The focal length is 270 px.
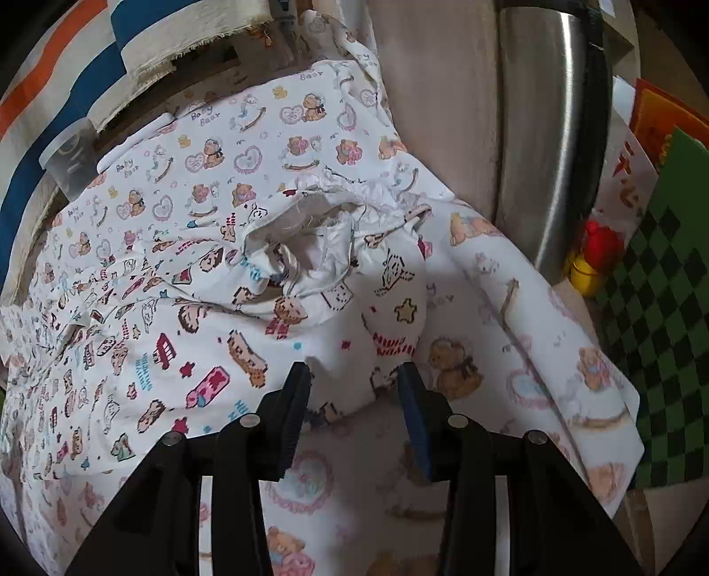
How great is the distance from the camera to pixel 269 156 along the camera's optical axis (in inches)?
10.63

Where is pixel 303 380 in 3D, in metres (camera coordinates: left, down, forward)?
(0.021, 0.033, 0.107)

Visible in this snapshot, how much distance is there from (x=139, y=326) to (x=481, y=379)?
0.274 meters

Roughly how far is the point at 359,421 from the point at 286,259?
98 mm

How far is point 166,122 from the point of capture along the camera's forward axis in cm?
25.4

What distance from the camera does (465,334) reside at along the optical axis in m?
0.154

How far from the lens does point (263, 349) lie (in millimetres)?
152

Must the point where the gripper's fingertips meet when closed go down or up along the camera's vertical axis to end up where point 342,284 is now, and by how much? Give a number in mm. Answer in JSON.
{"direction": "up", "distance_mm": 46}

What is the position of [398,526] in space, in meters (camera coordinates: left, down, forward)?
(-0.020, 0.102, 0.090)

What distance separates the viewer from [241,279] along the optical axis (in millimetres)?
174

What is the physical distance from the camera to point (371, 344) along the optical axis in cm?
14.0

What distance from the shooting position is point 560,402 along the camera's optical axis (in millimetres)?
100

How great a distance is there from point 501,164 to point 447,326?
0.392 feet

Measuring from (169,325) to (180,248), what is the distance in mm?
103

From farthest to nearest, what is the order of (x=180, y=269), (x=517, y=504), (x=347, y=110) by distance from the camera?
(x=347, y=110)
(x=180, y=269)
(x=517, y=504)

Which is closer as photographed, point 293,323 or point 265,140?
point 293,323

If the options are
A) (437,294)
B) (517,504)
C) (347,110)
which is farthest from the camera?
(347,110)

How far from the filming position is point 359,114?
25.4cm

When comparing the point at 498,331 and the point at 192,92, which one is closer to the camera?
the point at 498,331

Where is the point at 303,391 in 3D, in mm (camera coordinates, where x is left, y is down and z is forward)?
(20, 37, 103)

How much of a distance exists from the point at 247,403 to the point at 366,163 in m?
0.257

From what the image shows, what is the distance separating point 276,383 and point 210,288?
0.095 meters

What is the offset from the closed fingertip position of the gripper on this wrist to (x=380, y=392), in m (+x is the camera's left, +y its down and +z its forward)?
(-0.012, 0.012, 0.008)

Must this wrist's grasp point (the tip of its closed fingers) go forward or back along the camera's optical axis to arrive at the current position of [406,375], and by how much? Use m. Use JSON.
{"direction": "back", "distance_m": 0.024}

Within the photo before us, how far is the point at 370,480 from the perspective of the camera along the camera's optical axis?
0.352 ft

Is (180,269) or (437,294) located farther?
(180,269)

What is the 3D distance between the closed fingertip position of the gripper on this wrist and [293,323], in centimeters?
5.2
